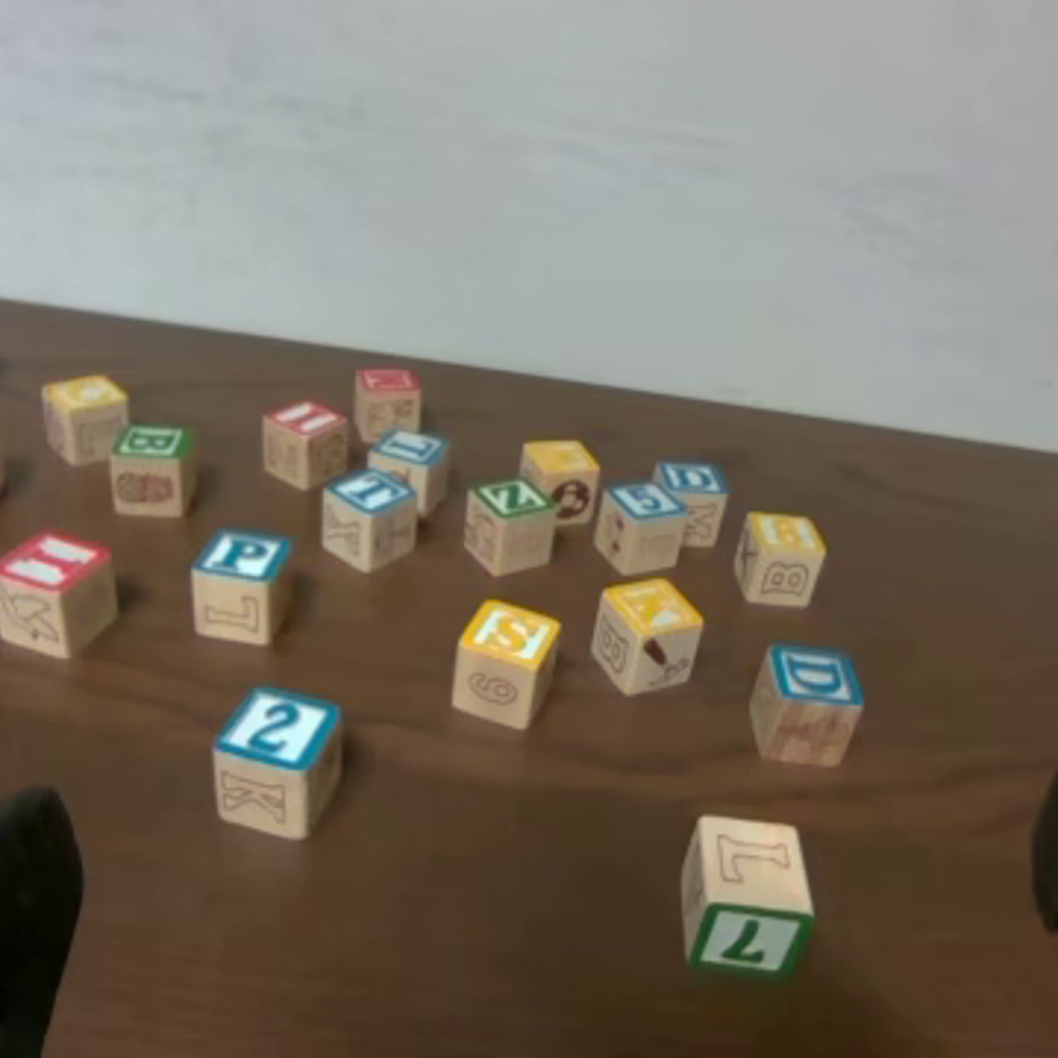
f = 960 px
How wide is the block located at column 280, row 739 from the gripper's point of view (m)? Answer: about 0.039 m
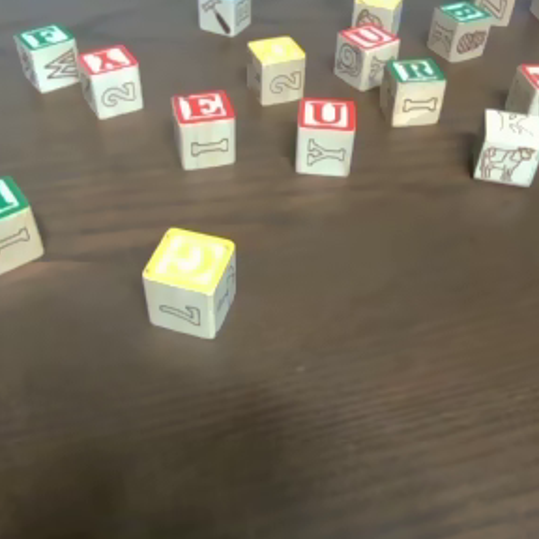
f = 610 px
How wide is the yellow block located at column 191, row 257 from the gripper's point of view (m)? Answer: about 0.030 m
